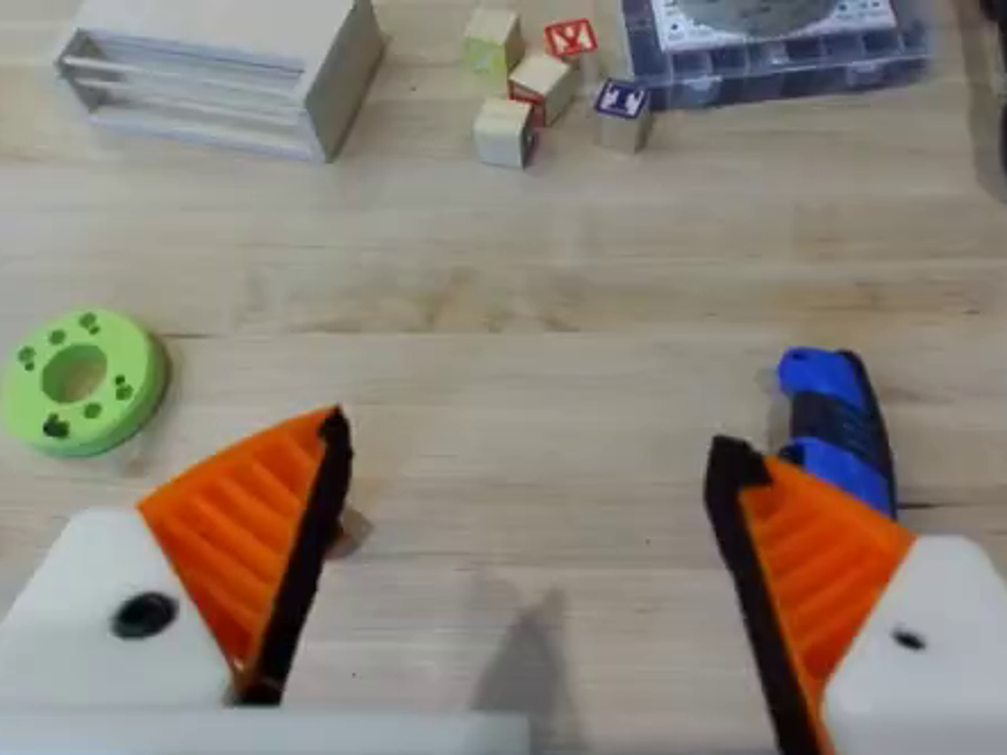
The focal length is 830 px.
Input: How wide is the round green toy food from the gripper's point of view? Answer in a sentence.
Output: For the round green toy food, the width is 3.4 inches.
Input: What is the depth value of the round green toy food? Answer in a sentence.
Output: The z-distance from the camera to the round green toy food is 19.1 inches.
